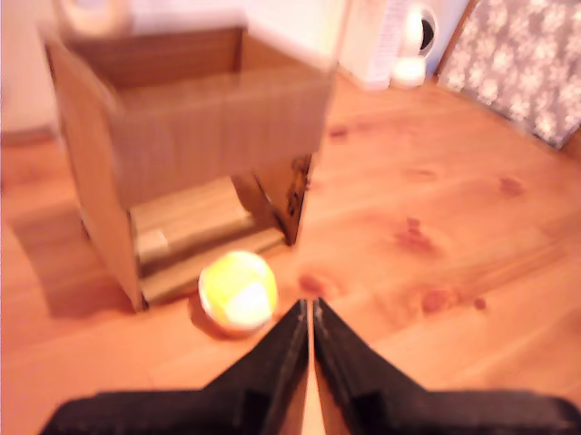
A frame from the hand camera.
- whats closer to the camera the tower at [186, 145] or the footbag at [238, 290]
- The tower
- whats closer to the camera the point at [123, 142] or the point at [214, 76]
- The point at [123, 142]
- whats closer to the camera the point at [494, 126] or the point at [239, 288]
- The point at [239, 288]
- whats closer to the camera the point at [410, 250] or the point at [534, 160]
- The point at [410, 250]
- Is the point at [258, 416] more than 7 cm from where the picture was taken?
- No
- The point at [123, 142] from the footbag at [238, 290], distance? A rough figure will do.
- About 13 cm
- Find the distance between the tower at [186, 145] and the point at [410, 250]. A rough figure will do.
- About 25 cm
